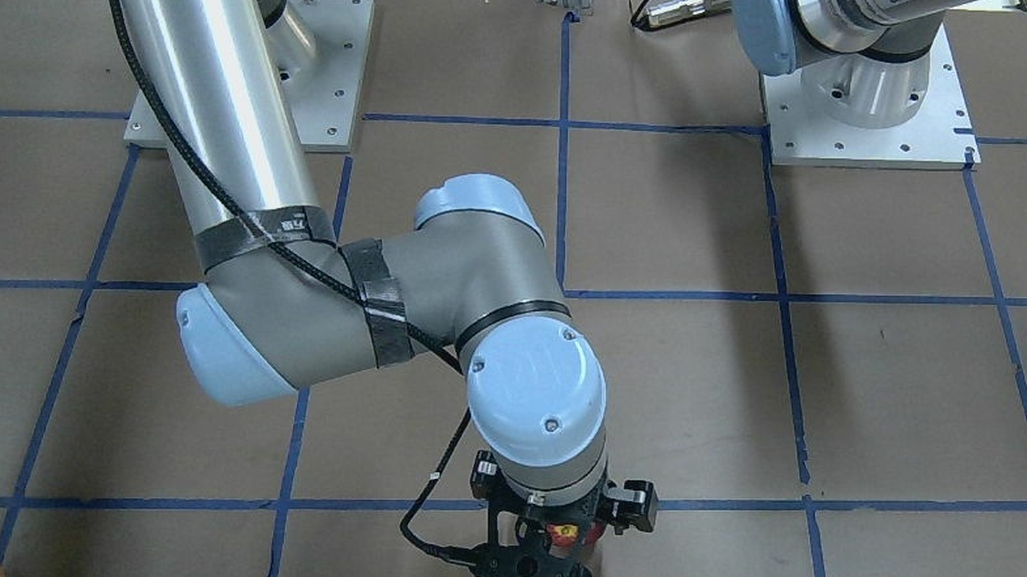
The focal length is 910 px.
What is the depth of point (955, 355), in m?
0.95
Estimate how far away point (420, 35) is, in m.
1.16
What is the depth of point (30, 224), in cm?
98.4
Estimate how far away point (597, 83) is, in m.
1.13
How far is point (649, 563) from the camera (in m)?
0.83
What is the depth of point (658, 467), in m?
0.87
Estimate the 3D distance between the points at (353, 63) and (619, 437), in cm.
59.0
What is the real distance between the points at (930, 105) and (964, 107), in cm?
4.5
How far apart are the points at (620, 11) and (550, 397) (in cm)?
84.9
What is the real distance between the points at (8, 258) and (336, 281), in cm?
63.9
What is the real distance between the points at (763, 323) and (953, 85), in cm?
44.4
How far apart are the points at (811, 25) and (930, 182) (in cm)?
29.4
